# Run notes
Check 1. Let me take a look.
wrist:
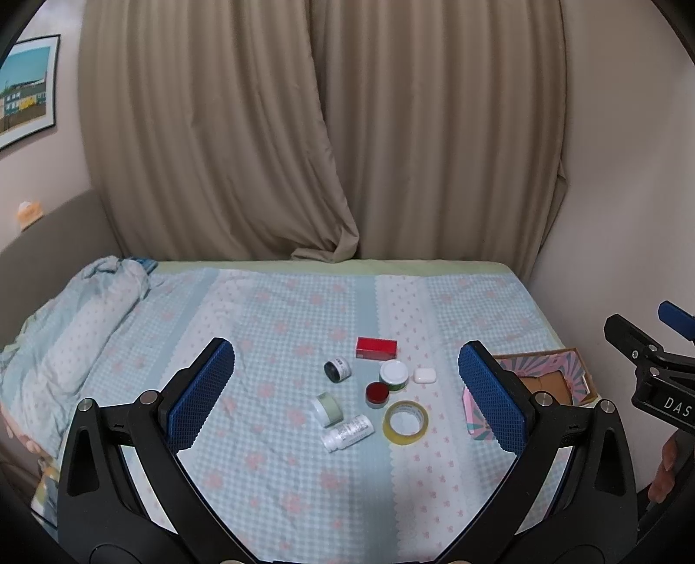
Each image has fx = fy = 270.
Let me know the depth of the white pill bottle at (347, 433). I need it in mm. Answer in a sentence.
Seen from the camera, the white pill bottle at (347, 433) lies at a depth of 457 millimeters.

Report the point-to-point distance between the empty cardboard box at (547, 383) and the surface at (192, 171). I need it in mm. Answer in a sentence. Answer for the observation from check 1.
The empty cardboard box at (547, 383) and the surface at (192, 171) are 1366 millimeters apart.

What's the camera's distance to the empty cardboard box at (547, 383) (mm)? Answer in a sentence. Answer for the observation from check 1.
Looking through the camera, the empty cardboard box at (547, 383) is about 512 millimeters away.

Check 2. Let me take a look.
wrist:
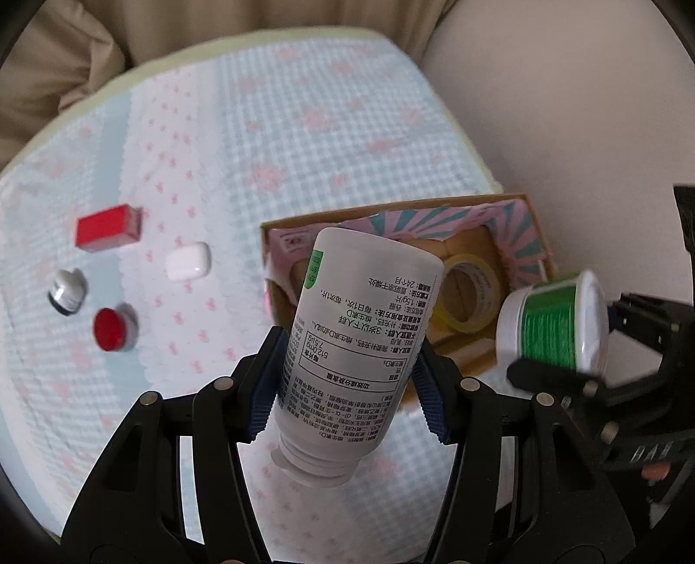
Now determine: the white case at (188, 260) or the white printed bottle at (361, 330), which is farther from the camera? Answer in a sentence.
Between the white case at (188, 260) and the white printed bottle at (361, 330), the more distant from the lens is the white case.

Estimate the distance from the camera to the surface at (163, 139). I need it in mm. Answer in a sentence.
The estimated depth of the surface at (163, 139) from the camera is 306 millimeters.

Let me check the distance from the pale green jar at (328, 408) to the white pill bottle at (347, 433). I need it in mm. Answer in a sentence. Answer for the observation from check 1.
From the pale green jar at (328, 408) to the white pill bottle at (347, 433) it is 67 millimeters.

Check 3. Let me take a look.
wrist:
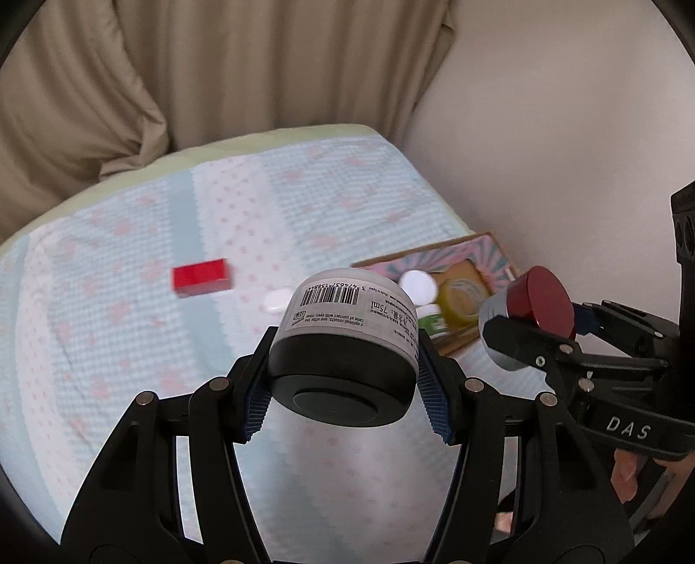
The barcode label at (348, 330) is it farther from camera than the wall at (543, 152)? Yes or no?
No

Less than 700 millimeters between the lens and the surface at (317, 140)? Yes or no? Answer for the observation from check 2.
Yes

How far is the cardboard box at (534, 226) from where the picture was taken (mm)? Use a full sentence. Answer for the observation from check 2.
The distance from the camera to the cardboard box at (534, 226) comes out to 264 millimeters.

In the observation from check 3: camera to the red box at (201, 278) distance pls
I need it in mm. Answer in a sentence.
Seen from the camera, the red box at (201, 278) lies at a depth of 391 millimeters.

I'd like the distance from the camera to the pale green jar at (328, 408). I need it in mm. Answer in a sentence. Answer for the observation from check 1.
The picture puts the pale green jar at (328, 408) at a depth of 495 millimeters.

